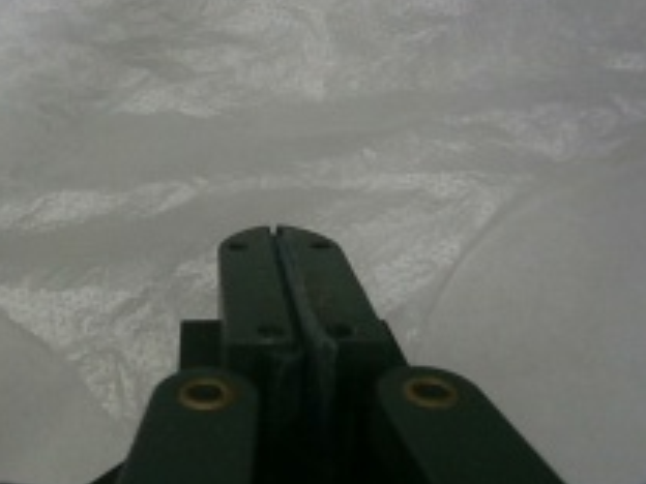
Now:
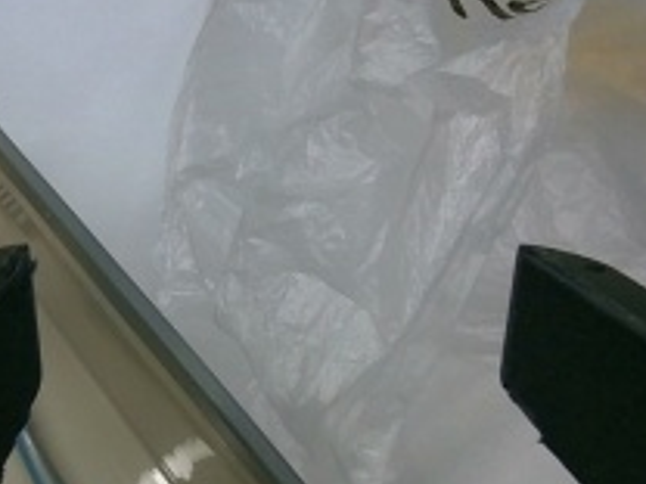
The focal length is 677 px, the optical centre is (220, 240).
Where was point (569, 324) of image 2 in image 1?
on the gripper
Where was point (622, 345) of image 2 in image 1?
on the gripper
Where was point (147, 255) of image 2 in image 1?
out of view
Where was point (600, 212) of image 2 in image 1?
out of view
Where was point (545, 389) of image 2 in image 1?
on the gripper
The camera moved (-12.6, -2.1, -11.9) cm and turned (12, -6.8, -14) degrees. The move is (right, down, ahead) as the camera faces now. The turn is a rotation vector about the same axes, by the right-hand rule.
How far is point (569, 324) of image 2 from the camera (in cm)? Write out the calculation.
Match in image 1: it moves with the camera, so can't triangulate
Depth ≈ 8.5 cm
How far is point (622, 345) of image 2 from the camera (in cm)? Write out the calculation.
Match in image 1: it moves with the camera, so can't triangulate
Depth ≈ 7.7 cm
